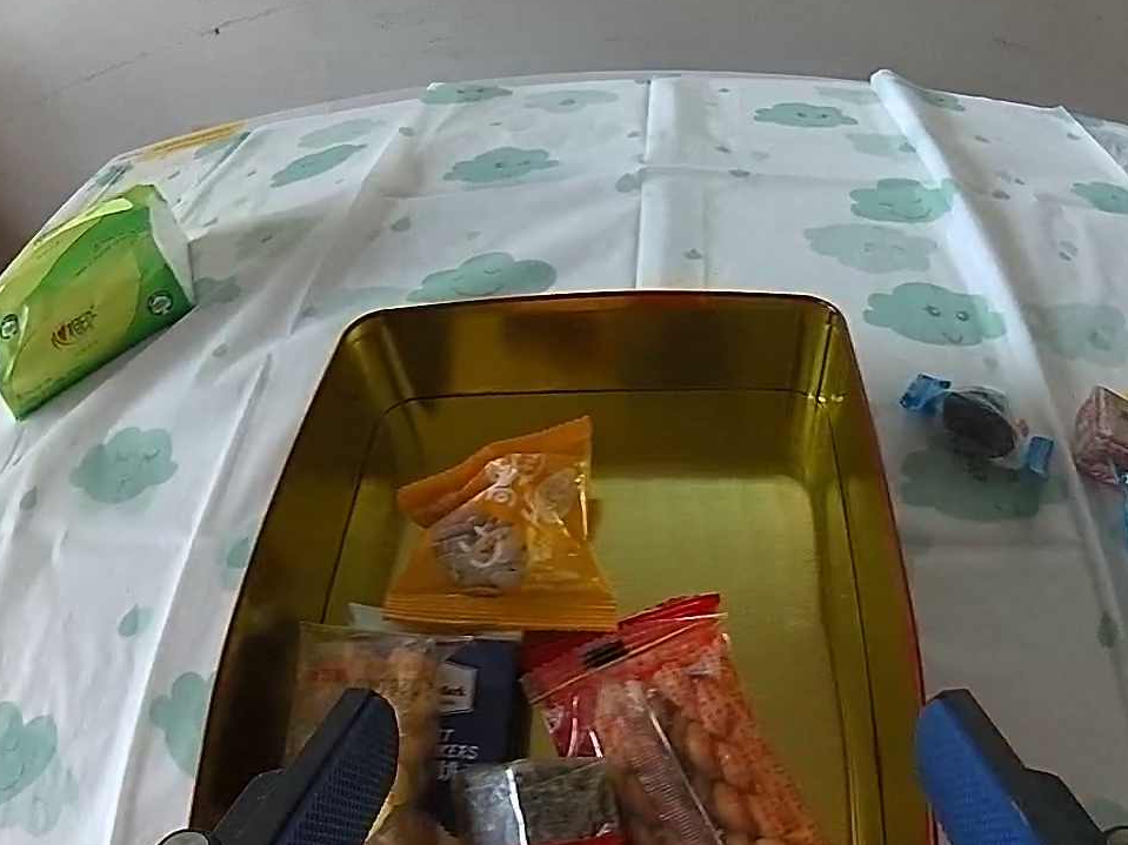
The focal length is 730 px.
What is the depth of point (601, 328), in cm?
25.3
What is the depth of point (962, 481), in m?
0.254
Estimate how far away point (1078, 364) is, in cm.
29.0
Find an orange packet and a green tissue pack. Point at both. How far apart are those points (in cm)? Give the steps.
Orange packet: pixel (501, 554), depth ≈ 20.9 cm
Green tissue pack: pixel (109, 277), depth ≈ 29.4 cm
Difference in the image plane ≈ 28.3 cm
Depth difference = 29.4 - 20.9 = 8.5 cm
Distance = sqrt(difference in the image plane^2 + depth difference^2) = sqrt(28.3^2 + 8.5^2) = 29.5 cm
